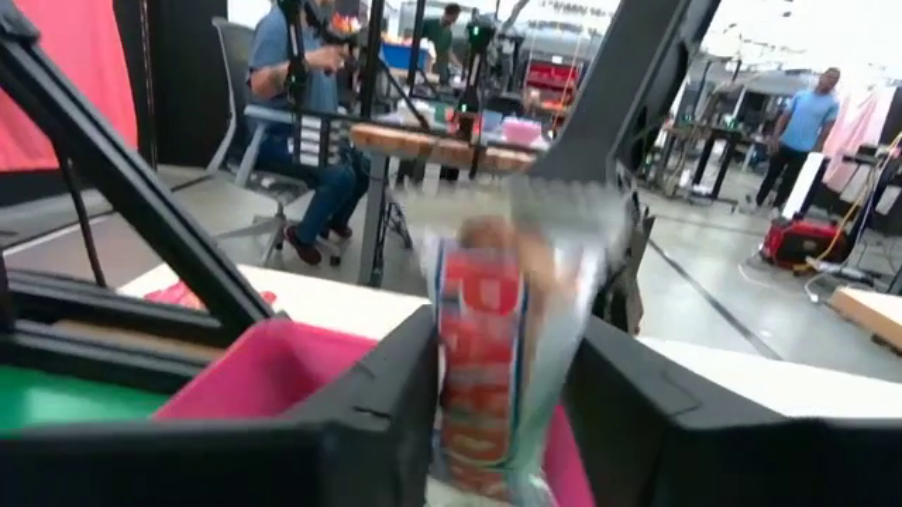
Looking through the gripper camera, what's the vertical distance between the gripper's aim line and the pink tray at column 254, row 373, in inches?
down 3.6 inches

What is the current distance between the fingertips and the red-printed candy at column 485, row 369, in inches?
0.9 inches

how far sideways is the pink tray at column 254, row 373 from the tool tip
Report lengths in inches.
left 4.5 inches

